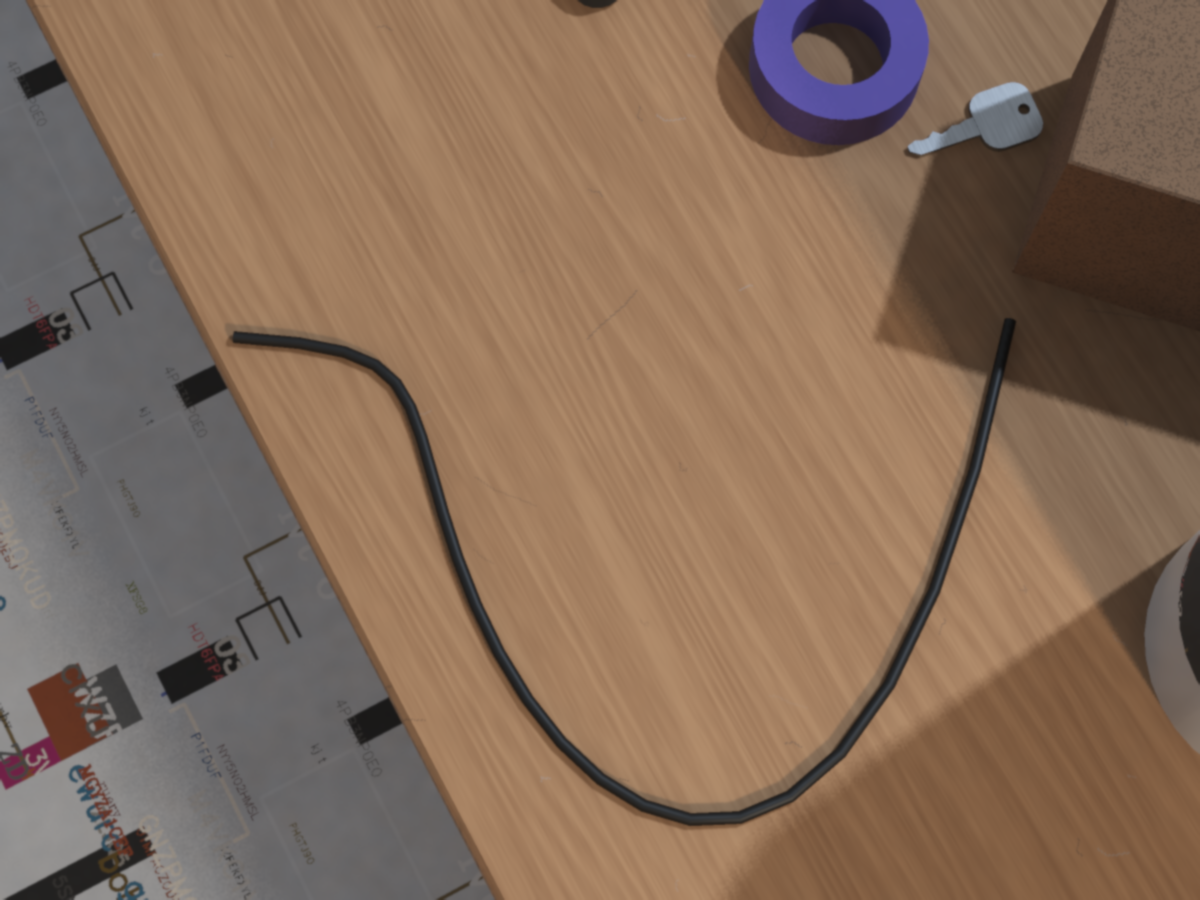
Please tell me the depth of the key at (990, 122) as seen from the camera.
736mm

Estimate the distance from the camera to the spot at pixel (474, 525).
697mm

What depth would a depth sensor at the camera report for the spot at pixel (464, 586)?
687mm

Guess how far the spot at pixel (1190, 590) is from the lens.
639mm

Along the viewing direction, how far away is the spot at pixel (620, 254)?
724mm

Give me the direct distance from the key at (990, 122) to the spot at pixel (620, 254).
129mm

